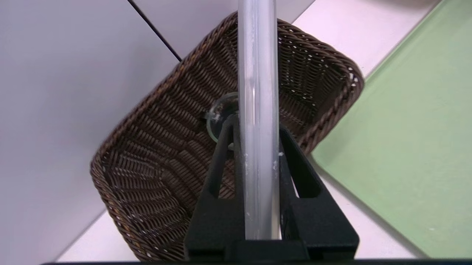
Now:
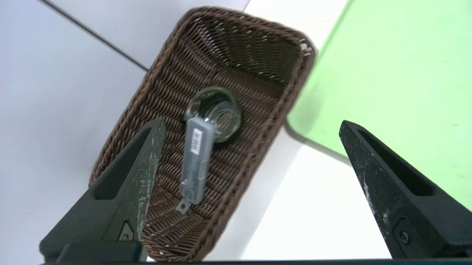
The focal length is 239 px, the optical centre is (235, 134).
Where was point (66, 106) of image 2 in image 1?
[90, 77]
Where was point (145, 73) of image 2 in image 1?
[178, 62]
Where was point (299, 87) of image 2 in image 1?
[338, 118]
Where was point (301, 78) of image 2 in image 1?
[342, 108]
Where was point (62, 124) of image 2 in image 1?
[81, 94]
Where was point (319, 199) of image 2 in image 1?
hidden
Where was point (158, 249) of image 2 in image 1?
[146, 250]
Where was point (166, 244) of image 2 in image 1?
[156, 246]
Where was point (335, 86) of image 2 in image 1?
[367, 124]
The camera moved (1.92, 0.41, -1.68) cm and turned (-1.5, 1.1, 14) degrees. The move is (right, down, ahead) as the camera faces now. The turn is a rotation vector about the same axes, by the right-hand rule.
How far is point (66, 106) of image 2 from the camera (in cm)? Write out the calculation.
Match in image 1: (90, 77)
Lens distortion: small
Corrected for the turn = (90, 77) rotated by (1.5, -1.1, -14) degrees = (73, 108)
Shift in x = 73 - 66 = 7 px, too small to triangulate
Depth ≈ 26.4 cm
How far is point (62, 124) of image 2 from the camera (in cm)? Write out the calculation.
Match in image 1: (81, 94)
Lens distortion: small
Corrected for the turn = (81, 94) rotated by (1.5, -1.1, -14) degrees = (68, 127)
Shift in x = 68 - 62 = 6 px, too small to triangulate
Depth ≈ 26.9 cm
